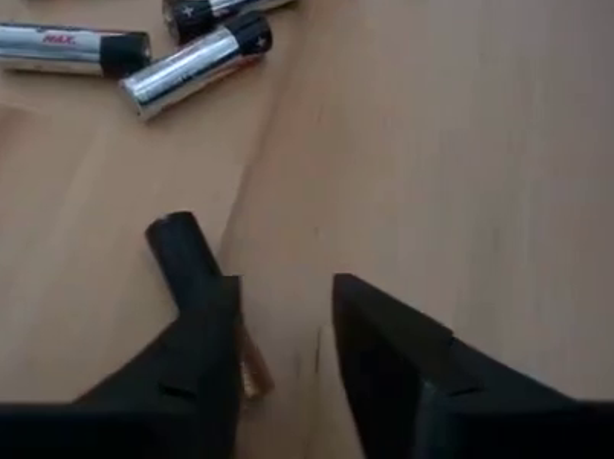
How far is the fingertip position from the dark battery near column 179, row 240 (inches)?
1.3

